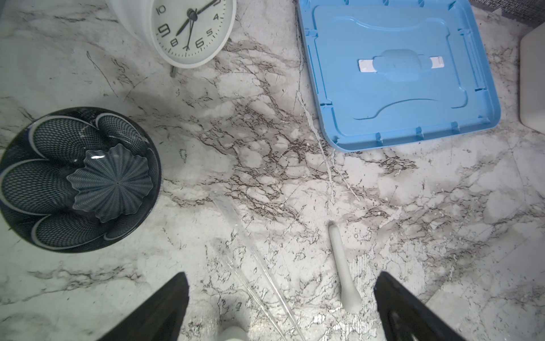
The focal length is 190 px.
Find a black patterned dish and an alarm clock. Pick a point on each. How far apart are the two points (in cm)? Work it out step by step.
Black patterned dish: pixel (80, 165), depth ~ 18.9 cm
Alarm clock: pixel (186, 29), depth ~ 19.8 cm
Gap across the image ~ 16.7 cm
Depth gap = 19.8 - 18.9 = 0.9 cm
Total distance = sqrt(gap across the image**2 + depth gap**2) = sqrt(16.7**2 + 0.9**2) = 16.7 cm
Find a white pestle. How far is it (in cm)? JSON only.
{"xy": [350, 299], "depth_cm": 23.1}
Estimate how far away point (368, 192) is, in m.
0.275
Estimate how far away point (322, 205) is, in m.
0.258
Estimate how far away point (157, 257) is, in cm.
21.2
